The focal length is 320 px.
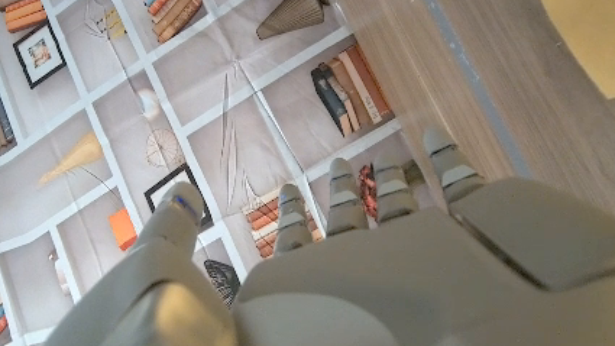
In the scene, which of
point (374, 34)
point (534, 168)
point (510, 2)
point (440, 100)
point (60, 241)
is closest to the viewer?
point (510, 2)

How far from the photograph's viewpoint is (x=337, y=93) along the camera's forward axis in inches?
20.83

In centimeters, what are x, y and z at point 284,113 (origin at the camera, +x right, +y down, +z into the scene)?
(-4.1, -9.2, 53.2)

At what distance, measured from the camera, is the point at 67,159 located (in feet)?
1.832

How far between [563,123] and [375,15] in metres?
0.262

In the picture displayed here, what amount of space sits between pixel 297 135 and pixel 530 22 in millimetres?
368

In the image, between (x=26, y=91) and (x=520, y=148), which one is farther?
(x=26, y=91)

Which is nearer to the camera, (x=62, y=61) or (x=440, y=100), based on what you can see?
(x=440, y=100)

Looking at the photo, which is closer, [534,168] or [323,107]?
[534,168]

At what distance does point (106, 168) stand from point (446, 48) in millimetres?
559

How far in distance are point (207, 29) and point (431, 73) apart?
0.399 m

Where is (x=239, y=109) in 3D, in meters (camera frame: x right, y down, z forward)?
(-0.118, -0.101, 0.536)

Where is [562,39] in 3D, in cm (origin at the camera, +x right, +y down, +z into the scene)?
(13.2, -6.5, 17.8)

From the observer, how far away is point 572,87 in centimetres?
18.6

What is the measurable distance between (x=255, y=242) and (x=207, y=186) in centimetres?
11.8

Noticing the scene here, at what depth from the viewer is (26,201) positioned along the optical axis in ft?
1.847

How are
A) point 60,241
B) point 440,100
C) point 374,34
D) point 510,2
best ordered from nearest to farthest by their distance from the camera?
point 510,2 → point 440,100 → point 374,34 → point 60,241

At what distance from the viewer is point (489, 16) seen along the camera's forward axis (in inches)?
8.61

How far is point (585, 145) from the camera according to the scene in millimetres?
197

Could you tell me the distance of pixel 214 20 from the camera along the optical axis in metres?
0.548

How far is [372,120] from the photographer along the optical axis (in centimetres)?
52.5

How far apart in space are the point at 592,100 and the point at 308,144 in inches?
14.90

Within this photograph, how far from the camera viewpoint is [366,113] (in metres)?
0.526
